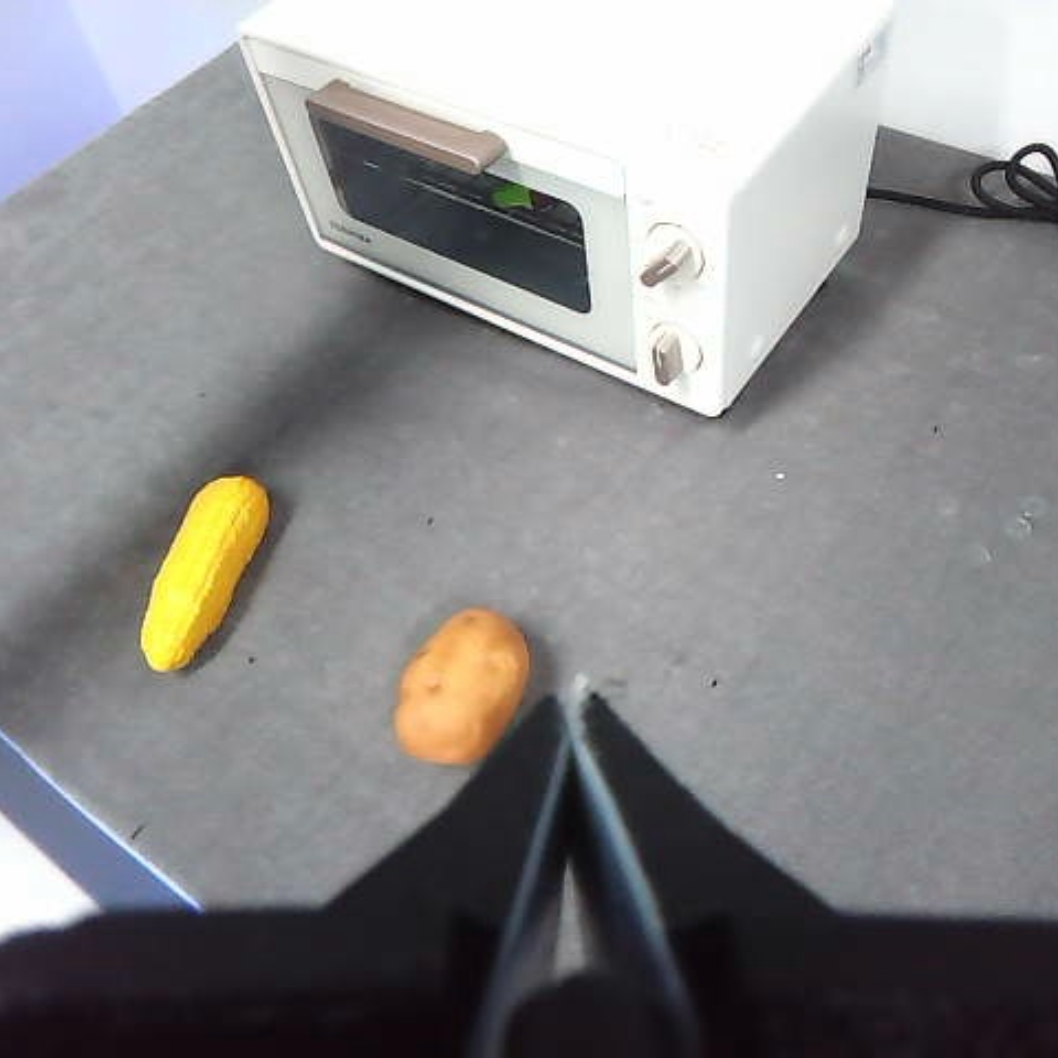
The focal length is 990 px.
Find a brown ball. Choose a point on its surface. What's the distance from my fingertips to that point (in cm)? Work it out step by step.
Where the fingertips would meet: at (574, 717), depth ≈ 13.4 cm
Brown ball: at (461, 684), depth ≈ 52.3 cm
Ahead = object depth − fingertip depth = 52.3 − 13.4 = 38.9 cm
Right of the fingertips ≈ -6.0 cm
Down from the fingertips ≈ 5.8 cm
Total distance = √(ahead² + right² + down²) = √(38.9² + (-6.0)² + 5.8²) = 39.8 cm
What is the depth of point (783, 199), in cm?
56.9
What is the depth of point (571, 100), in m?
0.555
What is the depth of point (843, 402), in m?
0.679
